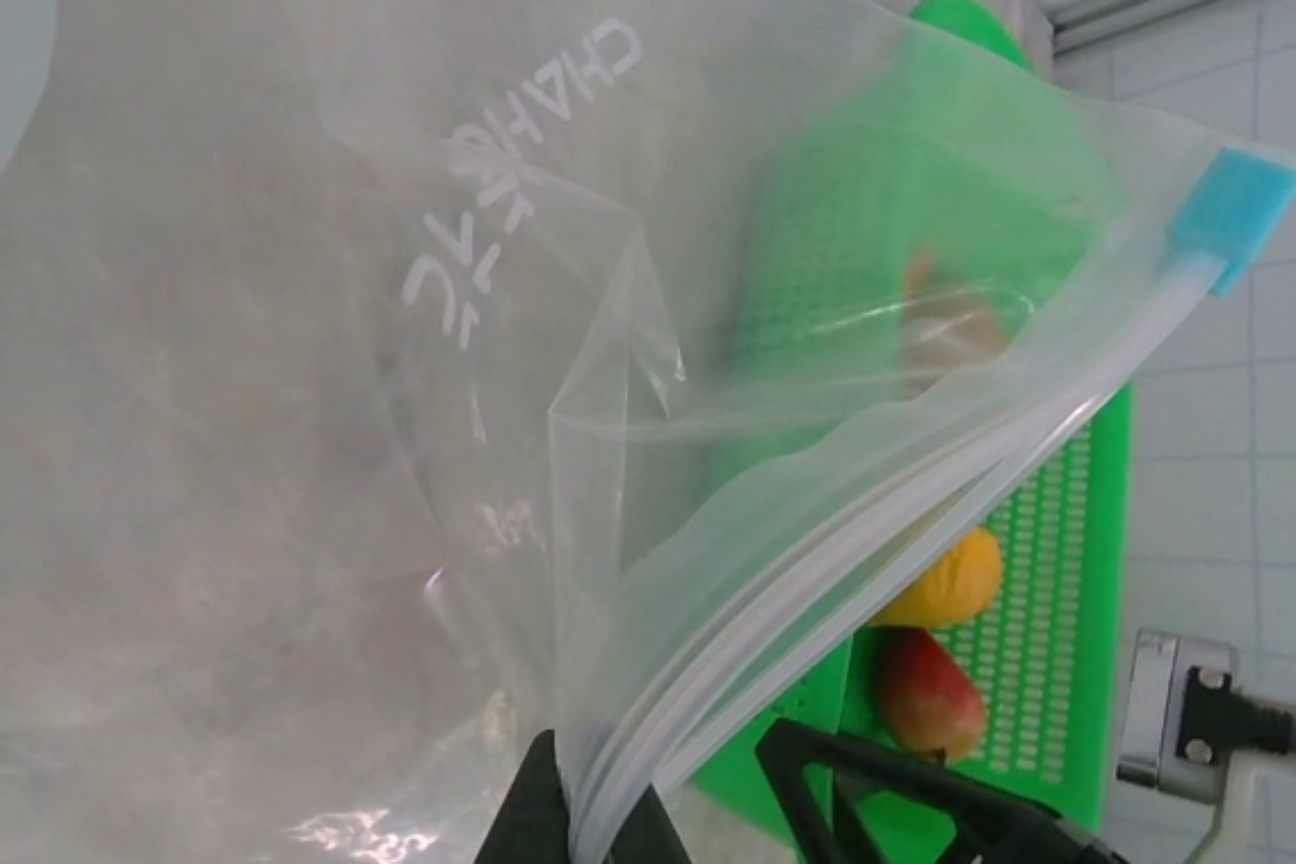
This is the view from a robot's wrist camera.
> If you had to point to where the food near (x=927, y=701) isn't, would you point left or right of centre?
left
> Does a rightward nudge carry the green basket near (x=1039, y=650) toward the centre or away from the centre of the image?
away from the centre
